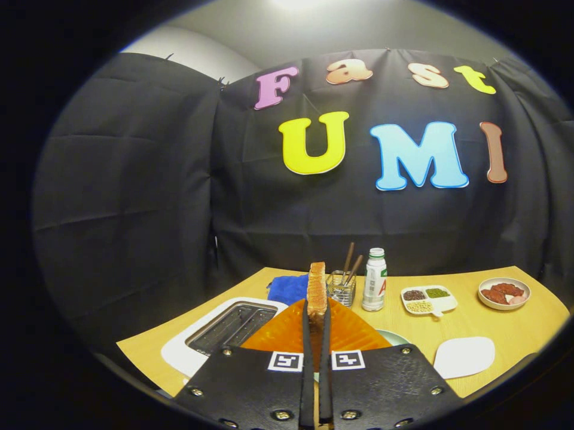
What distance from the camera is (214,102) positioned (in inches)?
38.79

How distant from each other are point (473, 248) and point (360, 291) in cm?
51.0

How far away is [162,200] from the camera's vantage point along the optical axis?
817 mm

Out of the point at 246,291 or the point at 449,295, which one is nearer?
the point at 449,295

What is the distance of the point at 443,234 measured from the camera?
54.9cm

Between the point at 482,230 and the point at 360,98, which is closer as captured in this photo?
the point at 482,230

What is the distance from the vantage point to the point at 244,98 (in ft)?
3.064

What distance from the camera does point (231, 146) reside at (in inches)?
37.86

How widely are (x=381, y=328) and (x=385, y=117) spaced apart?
2.731ft

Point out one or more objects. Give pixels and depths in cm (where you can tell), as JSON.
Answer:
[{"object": "flat white tray", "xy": [464, 356]}, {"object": "white toaster", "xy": [217, 334], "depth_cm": 22.0}, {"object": "smooth wooden table", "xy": [504, 328]}]

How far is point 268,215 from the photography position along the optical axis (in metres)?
0.889

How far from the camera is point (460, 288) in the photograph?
1.344 ft

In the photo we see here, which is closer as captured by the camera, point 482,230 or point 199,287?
point 482,230

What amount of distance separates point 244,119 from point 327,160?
0.570m

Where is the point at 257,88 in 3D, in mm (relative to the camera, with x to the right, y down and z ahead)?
(-207, -829, 894)

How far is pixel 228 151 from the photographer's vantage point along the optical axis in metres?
0.970

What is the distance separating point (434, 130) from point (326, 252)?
723mm

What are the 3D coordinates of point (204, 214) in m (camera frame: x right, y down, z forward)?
(-0.461, -0.006, 1.019)
